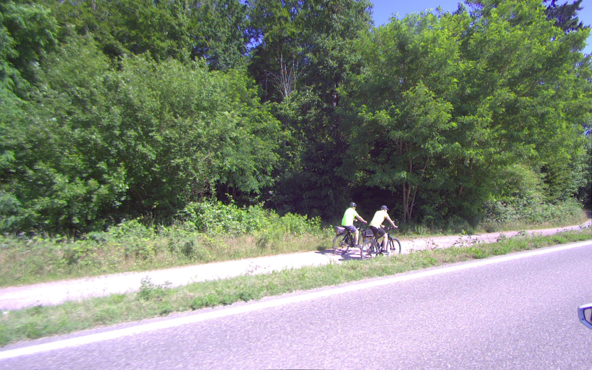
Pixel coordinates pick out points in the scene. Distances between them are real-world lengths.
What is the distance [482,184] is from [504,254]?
12.6 meters

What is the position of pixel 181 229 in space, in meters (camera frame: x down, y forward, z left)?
(1.57, 11.63, 4.47)

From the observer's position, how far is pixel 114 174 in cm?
877

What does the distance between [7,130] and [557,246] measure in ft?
57.2

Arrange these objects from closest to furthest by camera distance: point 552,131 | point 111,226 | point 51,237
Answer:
1. point 51,237
2. point 111,226
3. point 552,131

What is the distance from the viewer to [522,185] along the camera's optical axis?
2488 cm

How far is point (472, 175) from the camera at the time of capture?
17.6 metres

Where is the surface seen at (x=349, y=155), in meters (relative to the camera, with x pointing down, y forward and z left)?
(-1.72, 16.96, -2.85)

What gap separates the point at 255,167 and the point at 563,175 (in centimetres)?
3265

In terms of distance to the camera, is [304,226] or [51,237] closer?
[51,237]

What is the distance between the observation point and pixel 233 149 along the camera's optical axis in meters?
18.4

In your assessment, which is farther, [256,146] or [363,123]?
[256,146]

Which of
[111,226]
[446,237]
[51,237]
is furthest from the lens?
[446,237]

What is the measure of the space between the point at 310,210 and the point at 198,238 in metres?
9.44

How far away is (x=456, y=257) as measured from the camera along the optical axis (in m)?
6.63

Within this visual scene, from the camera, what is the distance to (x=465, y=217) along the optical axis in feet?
60.5

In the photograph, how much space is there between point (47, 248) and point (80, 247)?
75 cm

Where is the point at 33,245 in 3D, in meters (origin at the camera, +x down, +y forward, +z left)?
(1.50, 8.09, 7.06)

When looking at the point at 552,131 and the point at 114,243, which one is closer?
the point at 114,243

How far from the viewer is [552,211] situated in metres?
23.1

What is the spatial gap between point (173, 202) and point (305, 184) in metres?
7.67

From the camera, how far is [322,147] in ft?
59.8

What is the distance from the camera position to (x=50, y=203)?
326 inches
